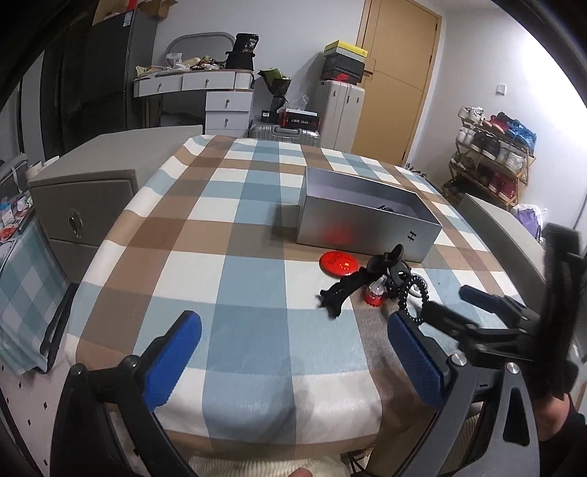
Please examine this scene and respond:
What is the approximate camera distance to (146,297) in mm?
173

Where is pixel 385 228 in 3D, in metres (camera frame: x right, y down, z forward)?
(0.107, -0.026, 0.249)

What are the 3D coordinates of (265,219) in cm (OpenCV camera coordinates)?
(-3.8, -4.2, 30.0)

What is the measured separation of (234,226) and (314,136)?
1323 mm

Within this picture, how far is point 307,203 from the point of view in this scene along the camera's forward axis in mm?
233

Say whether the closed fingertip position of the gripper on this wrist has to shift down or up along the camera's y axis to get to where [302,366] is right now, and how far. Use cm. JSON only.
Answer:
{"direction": "down", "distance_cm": 5.3}

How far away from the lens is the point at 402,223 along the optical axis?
0.243 m

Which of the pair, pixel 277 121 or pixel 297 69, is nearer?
pixel 277 121

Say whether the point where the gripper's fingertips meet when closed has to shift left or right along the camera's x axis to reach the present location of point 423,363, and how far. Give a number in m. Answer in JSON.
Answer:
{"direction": "right", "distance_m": 0.050}

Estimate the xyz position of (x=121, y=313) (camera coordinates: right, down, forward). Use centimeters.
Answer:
(-15.4, 5.7, 15.3)

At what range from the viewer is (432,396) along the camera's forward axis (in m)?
0.057

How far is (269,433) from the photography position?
114mm

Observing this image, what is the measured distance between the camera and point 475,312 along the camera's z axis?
0.223 metres

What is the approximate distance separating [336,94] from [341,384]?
68.15 inches

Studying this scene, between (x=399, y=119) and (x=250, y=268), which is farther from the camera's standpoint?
(x=399, y=119)

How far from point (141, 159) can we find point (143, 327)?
30.7 cm

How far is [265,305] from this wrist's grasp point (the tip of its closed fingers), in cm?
7.1

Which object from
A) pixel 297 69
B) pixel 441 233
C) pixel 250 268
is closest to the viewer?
pixel 250 268

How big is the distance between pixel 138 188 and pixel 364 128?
7.467 ft

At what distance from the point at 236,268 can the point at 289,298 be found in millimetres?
63

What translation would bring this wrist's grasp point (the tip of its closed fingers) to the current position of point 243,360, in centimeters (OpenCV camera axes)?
(-3.8, 4.7, 2.2)

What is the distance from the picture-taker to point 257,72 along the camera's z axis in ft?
4.996

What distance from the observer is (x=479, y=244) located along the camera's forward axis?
1.235 ft

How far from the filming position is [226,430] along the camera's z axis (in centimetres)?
11.0

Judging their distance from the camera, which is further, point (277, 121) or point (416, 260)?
point (277, 121)

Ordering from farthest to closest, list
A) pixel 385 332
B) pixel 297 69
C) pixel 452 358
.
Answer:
pixel 297 69
pixel 385 332
pixel 452 358

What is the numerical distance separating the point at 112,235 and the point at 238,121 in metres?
1.557
